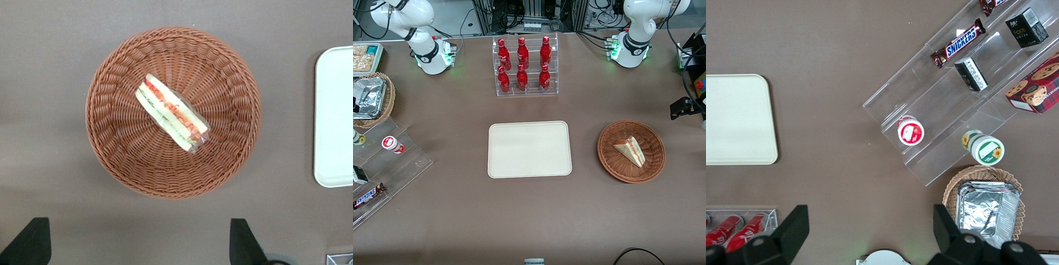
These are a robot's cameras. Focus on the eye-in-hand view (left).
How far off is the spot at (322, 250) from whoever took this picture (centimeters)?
65.0 cm
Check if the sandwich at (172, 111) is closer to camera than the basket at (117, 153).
Yes
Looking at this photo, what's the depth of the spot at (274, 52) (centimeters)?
54.4 cm
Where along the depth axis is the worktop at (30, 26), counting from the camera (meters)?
0.514 m
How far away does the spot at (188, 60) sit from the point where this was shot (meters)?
0.529 m
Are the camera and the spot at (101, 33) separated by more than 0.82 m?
No
